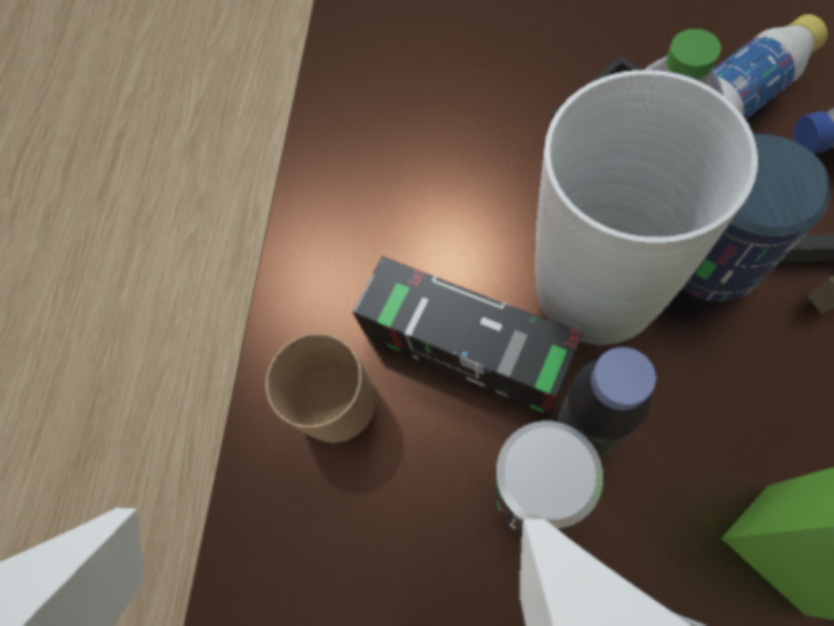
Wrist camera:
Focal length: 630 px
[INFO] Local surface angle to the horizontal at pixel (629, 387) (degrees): 0
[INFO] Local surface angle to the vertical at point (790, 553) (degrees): 0
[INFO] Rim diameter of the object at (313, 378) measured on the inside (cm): 6.2
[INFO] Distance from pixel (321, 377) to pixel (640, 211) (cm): 26.8
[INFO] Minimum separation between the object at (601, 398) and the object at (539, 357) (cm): 0.5
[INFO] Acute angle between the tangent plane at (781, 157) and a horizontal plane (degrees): 0
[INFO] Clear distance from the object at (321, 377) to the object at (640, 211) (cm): 13.7
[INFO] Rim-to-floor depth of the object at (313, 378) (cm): 6.3
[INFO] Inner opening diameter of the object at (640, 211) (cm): 10.1
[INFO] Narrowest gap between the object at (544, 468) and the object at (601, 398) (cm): 1.3
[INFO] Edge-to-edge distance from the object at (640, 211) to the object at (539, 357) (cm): 1.0
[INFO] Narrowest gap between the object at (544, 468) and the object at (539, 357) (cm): 3.3
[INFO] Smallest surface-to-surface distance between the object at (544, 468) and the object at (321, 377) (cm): 10.2
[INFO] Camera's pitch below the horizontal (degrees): 68
